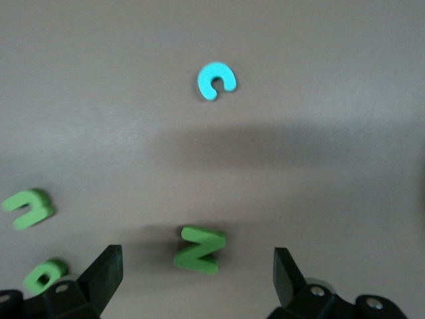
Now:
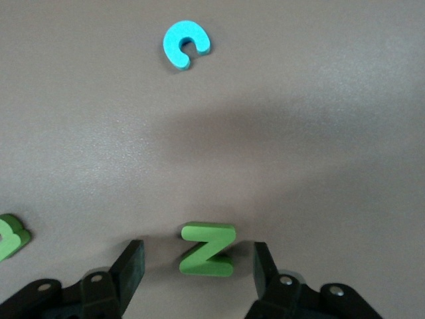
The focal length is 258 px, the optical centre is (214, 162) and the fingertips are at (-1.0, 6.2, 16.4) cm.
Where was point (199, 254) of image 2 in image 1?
[192, 252]
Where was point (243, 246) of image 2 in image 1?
[230, 250]
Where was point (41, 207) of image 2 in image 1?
[68, 188]
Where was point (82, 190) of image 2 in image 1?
[105, 181]
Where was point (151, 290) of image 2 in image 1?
[146, 276]
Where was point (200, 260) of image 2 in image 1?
[192, 257]
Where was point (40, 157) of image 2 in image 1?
[75, 148]
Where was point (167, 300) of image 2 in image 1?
[159, 286]
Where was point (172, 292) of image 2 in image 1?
[165, 280]
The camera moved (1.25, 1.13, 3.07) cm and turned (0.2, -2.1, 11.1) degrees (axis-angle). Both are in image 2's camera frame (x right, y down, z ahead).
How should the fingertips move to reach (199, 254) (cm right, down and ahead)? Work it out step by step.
In image 1: (192, 252)
Lens distortion: small
With the camera's turn undone = (192, 252) rotated by (-0.2, 2.1, -11.1) degrees = (219, 255)
Parallax in x = 219 - 199 = 20 px
Pixels from centre = 219 - 214 = 5 px
Depth = (focal length * move right - pixels from centre * move ahead) / parallax = (258 * 1.25 - 5 * 3.07) / 20 = (322.5 - 15.35) / 20 = 307.15 / 20 = 15.4 cm
Right of the camera = (x - centre x) * depth / focal length = (199 - 214) * 15.4 / 258 = -0.9 cm
Down from the camera = (y - centre y) * depth / focal length = (254 - 162) * 15.4 / 258 = 5.5 cm
From the fingertips = (right, down, depth) - fingertips = (-0.9, 5.5, 15.4) - (-1.0, 6.2, 16.4) = (0.1, -0.7, -1.0) cm
Would the fingertips close on that exact spot? yes
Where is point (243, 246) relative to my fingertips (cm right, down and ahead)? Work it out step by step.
In image 1: (230, 250)
Lens distortion: small
With the camera's turn undone = (230, 250) rotated by (-0.2, 2.1, -11.1) degrees = (256, 246)
Parallax in x = 256 - 243 = 13 px
Pixels from centre = 256 - 214 = 42 px
Depth = (focal length * move right - pixels from centre * move ahead) / parallax = (258 * 1.25 - 42 * 3.07) / 13 = (322.5 - 128.94) / 13 = 193.56 / 13 = 14.9 cm
Right of the camera = (x - centre x) * depth / focal length = (243 - 214) * 14.9 / 258 = 1.7 cm
Down from the camera = (y - centre y) * depth / focal length = (246 - 162) * 14.9 / 258 = 4.9 cm
From the fingertips = (right, down, depth) - fingertips = (1.7, 4.9, 14.9) - (-1.0, 6.2, 16.4) = (2.7, -1.3, -1.5) cm
Would the fingertips close on that exact spot? maybe
